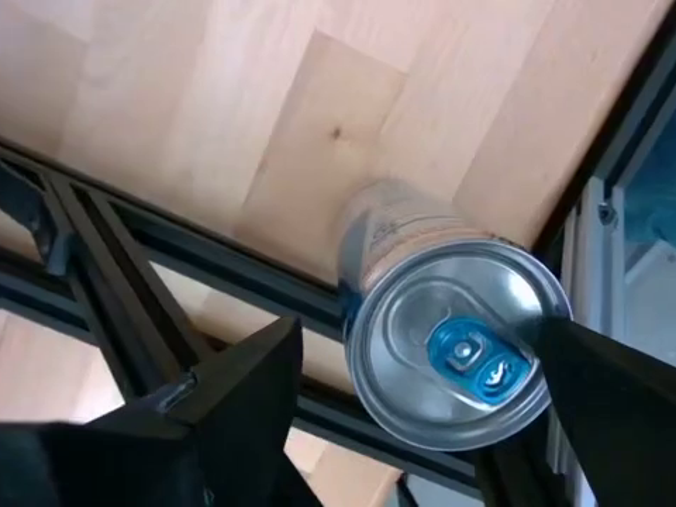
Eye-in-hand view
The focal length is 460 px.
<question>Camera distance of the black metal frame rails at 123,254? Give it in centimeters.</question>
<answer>Roughly 17.8 cm.</answer>
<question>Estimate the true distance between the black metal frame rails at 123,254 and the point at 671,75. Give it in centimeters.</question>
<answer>Somewhere around 25.2 cm.</answer>
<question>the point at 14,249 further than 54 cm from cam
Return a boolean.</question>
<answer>false</answer>
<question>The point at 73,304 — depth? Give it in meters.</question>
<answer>Its depth is about 0.240 m.</answer>
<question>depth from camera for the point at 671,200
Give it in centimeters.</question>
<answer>The point at 671,200 sits about 45.6 cm away.</answer>
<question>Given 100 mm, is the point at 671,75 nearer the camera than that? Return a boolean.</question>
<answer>false</answer>
